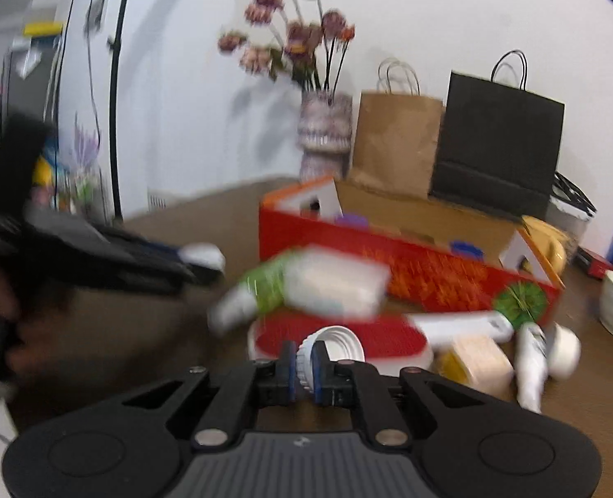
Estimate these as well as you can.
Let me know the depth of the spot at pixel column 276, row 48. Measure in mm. 652
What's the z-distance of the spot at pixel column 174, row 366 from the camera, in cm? 19.9
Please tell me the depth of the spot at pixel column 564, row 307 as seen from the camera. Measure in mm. 323
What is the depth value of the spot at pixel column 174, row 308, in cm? 26.4
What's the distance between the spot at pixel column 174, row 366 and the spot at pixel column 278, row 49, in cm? 74.1
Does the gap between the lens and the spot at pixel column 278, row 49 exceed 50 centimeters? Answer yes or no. Yes.
